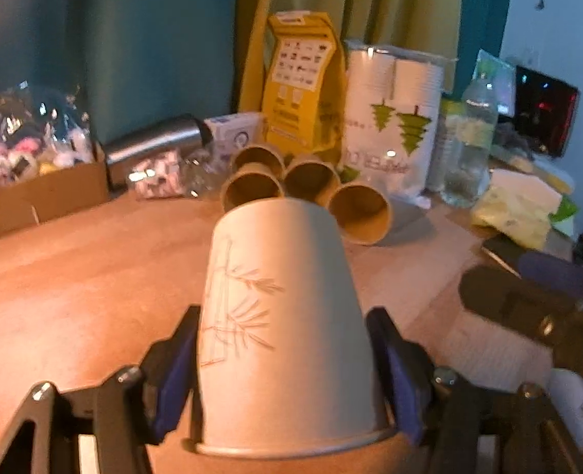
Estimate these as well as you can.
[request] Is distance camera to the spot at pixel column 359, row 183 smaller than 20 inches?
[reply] yes
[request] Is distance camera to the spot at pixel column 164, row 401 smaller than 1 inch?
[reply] no
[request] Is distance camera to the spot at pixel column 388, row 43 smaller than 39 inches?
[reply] yes
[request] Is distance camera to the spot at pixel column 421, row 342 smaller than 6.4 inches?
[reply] no
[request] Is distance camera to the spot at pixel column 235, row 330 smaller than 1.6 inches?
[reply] no
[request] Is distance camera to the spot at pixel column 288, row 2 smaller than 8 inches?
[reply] no
